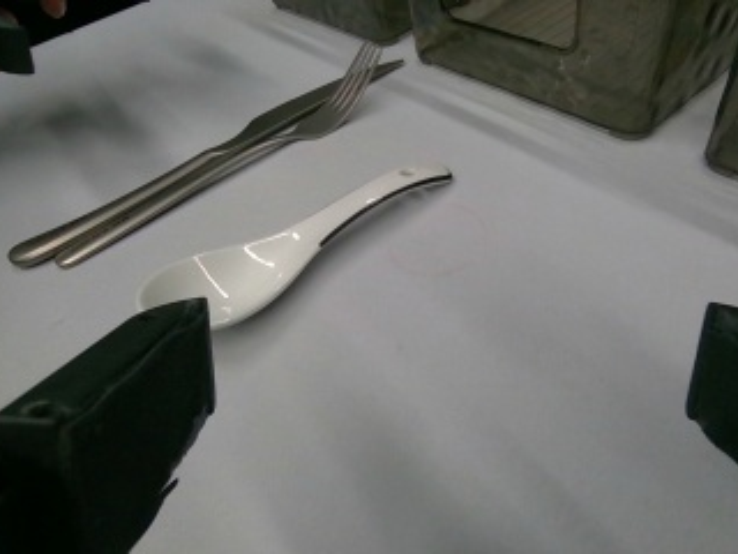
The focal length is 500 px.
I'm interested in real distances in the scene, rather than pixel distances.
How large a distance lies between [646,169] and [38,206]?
1.016 feet

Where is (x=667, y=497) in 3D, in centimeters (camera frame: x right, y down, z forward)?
(7.5, 5.5, 12.0)

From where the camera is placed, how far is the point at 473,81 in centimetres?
26.9

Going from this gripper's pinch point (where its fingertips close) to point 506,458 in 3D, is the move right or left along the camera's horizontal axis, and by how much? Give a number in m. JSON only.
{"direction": "right", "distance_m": 0.023}

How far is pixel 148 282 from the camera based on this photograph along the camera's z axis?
19.3 cm

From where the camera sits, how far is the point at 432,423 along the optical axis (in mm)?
149

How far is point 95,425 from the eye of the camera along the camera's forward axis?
5.8 centimetres

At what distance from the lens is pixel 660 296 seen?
158mm

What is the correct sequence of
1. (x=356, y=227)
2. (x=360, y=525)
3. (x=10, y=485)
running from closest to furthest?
1. (x=10, y=485)
2. (x=360, y=525)
3. (x=356, y=227)

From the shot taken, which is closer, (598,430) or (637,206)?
(598,430)

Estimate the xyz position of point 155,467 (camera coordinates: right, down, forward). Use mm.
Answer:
(-29, 26, 70)

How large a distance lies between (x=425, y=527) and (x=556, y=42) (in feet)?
0.65

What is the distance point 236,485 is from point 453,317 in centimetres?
8.7

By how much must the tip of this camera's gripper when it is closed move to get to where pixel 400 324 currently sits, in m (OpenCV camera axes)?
(-0.004, 0.010, 0.065)

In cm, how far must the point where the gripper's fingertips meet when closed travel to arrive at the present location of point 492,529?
6.2

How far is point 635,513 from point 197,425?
0.352ft

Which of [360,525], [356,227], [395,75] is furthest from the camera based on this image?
[395,75]

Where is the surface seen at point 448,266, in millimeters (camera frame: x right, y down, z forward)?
(30, -4, 188)

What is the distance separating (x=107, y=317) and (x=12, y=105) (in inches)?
11.20

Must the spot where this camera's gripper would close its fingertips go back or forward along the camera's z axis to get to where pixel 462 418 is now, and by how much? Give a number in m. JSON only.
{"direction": "forward", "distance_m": 0.036}

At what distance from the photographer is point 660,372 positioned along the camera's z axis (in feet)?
0.46

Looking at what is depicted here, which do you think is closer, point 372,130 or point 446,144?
point 446,144

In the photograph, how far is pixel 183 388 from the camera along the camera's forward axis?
76 millimetres

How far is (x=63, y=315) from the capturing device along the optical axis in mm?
222

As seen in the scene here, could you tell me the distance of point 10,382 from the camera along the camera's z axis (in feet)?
0.66

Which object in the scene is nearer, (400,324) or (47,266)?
(400,324)

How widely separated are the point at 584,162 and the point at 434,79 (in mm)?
110
